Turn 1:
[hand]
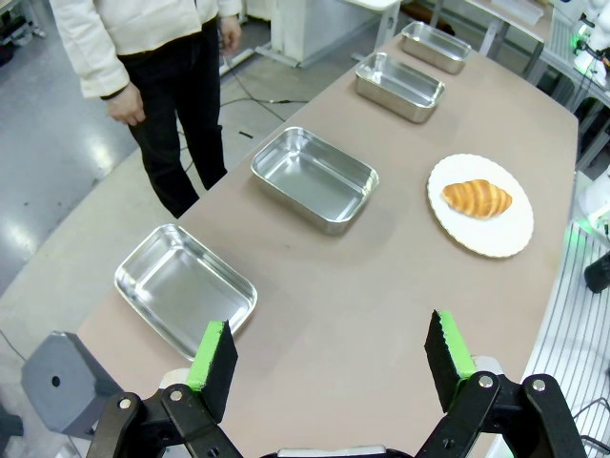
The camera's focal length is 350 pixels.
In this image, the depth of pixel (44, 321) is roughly 1282 mm.
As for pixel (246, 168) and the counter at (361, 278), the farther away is pixel (246, 168).
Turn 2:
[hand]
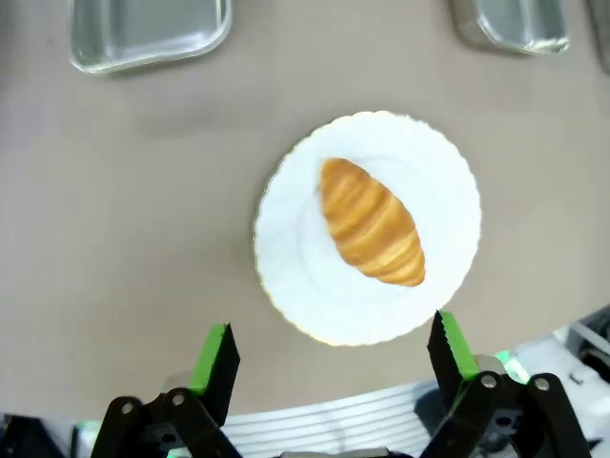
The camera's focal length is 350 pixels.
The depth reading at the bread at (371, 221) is 274 mm.
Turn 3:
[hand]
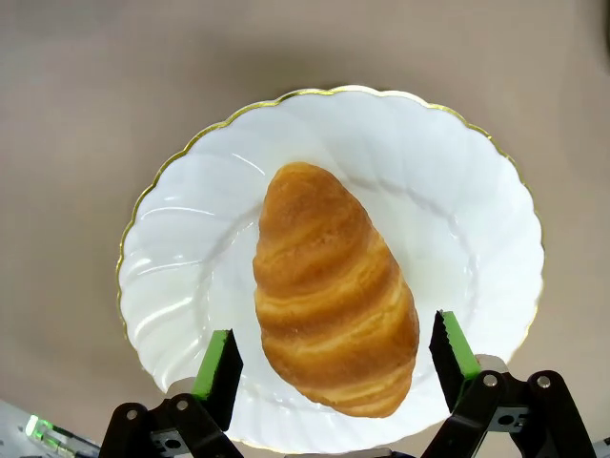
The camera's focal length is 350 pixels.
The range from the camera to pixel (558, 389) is 77 mm.
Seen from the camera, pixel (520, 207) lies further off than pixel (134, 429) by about 61 mm.
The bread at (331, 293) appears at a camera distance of 123 mm.
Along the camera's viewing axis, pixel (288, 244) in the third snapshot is 122 mm out.
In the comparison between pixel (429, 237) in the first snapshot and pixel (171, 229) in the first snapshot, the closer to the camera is pixel (171, 229) in the first snapshot.
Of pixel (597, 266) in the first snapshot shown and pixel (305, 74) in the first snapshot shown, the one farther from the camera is pixel (305, 74) in the first snapshot shown.
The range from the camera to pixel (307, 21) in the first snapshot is 1828 mm.
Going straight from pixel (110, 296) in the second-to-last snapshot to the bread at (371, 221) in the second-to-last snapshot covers 255 mm.
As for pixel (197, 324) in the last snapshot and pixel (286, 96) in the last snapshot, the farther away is pixel (197, 324) in the last snapshot.
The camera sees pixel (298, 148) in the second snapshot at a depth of 278 mm.
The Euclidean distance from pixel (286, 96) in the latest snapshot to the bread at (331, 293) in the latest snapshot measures 73 mm.
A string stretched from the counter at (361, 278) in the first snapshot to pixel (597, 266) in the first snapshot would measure 672 mm.
